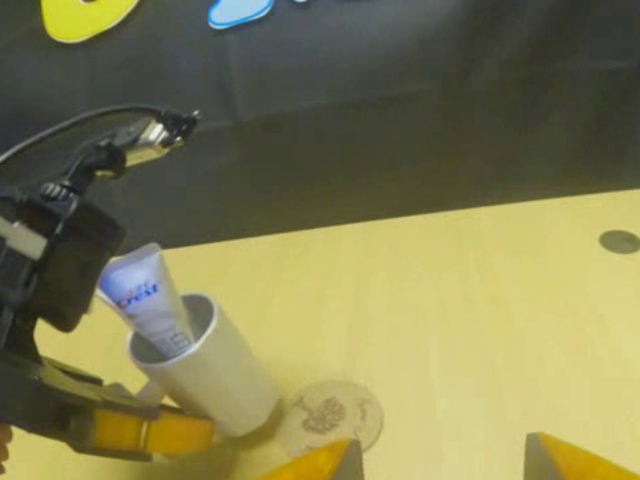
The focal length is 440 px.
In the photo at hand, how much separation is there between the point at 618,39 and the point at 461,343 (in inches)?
20.50

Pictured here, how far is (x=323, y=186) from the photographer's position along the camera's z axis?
67.8 cm

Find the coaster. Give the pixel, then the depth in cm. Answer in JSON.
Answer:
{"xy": [330, 414], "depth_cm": 32.4}

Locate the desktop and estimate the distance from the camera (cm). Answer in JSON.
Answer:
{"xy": [603, 358], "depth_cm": 29.1}

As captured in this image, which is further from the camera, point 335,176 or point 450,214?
point 335,176

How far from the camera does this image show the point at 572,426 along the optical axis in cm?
24.8

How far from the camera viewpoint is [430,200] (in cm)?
63.9

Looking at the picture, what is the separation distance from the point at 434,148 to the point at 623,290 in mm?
352

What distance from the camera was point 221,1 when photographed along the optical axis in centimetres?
57.4

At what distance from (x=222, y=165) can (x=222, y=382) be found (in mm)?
509

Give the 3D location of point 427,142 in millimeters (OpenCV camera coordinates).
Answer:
(151, -161, 593)

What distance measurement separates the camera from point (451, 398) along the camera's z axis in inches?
12.23

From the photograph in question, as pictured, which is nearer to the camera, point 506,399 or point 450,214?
point 506,399

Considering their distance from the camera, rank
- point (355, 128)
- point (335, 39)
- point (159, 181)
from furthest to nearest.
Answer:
point (159, 181) > point (355, 128) > point (335, 39)

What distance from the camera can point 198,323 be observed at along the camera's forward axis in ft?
1.021

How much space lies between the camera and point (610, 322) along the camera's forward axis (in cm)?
32.3

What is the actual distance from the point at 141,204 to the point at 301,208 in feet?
1.060

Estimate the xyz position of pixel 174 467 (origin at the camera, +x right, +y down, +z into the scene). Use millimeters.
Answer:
(-141, 213, 308)

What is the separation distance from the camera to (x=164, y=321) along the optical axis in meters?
0.248
